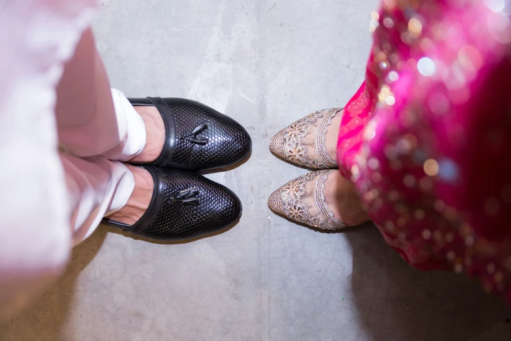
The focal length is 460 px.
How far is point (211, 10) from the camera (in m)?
0.742
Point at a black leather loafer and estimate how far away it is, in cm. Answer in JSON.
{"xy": [183, 208], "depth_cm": 68.3}
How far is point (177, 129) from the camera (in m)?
0.669
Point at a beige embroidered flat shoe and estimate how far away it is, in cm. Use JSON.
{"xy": [305, 201], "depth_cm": 68.6}
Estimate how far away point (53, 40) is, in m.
0.362
